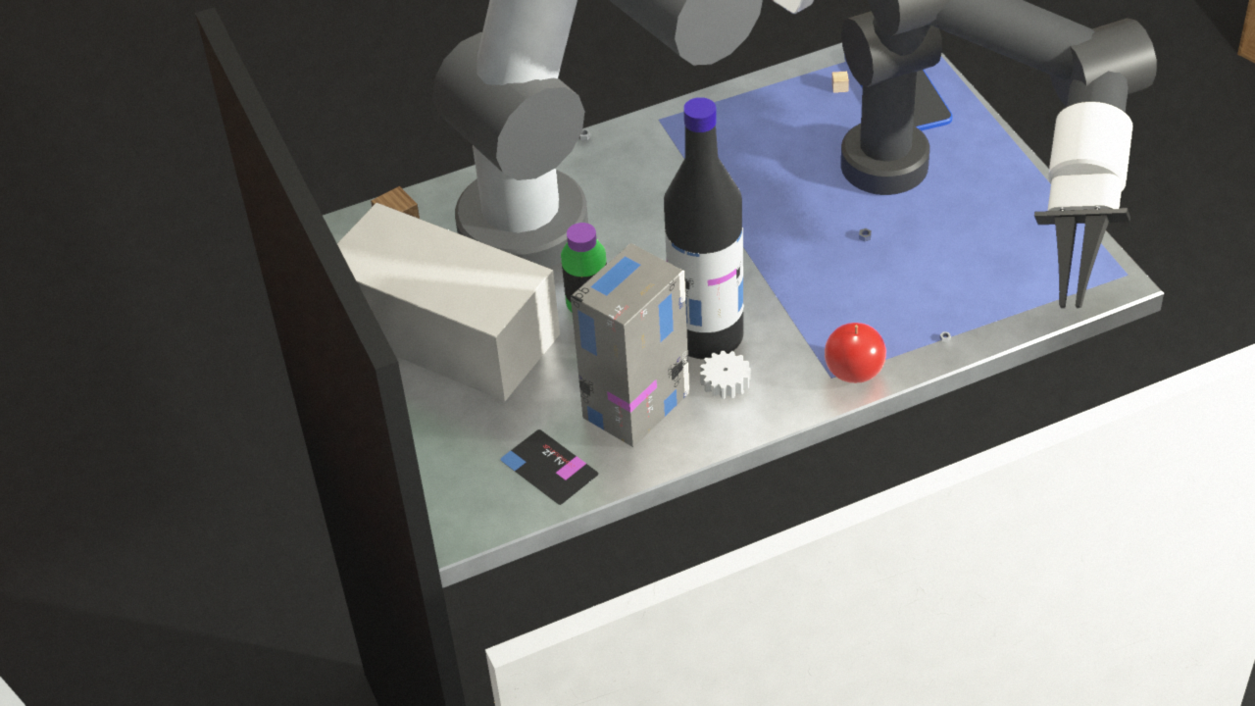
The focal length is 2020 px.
Q1. Ranking the block seen at 839,81 and the card seen at 549,467 by distance from the camera, which comes out farther?
A1. The block, by depth.

Q2. dist the card seen at 549,467 to the bottle seen at 706,237? In cm, please.
A2. Somewhere around 27 centimeters.

Q3. For the log: distance between the block seen at 839,81 and the box seen at 631,343? In cm, please.
A3. Just about 59 centimeters.

Q4. What is the distance between the camera and the bottle seen at 706,237? In cm, please.
A4. It's about 193 centimeters away.

Q5. Depth estimate for point 877,183, please. In cm, please.
A5. It's about 220 centimeters away.

